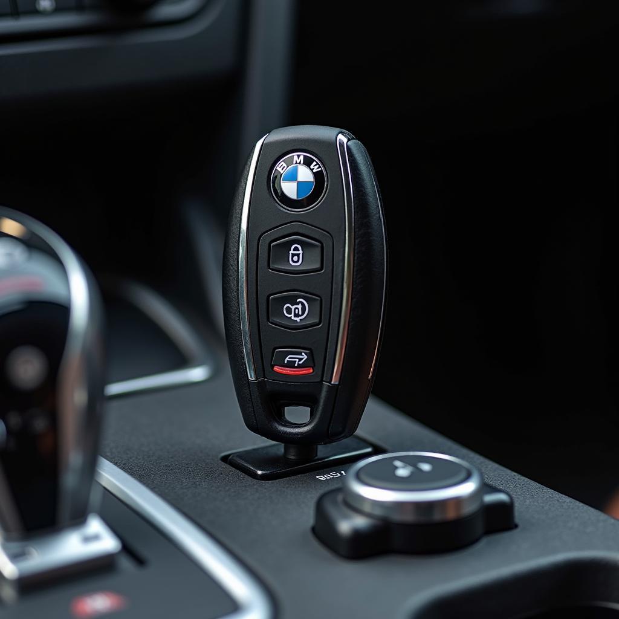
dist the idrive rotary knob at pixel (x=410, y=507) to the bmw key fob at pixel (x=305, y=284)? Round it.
I'd say 7 cm.

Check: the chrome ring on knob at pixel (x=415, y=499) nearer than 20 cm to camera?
No.

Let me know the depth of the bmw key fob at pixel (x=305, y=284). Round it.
37 cm.

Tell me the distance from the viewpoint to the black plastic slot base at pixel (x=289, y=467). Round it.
That's 38 cm.

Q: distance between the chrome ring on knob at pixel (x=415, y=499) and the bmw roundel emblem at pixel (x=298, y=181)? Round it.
Looks like 9 cm.

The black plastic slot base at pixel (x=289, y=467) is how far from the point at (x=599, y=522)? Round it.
Looks like 8 cm.

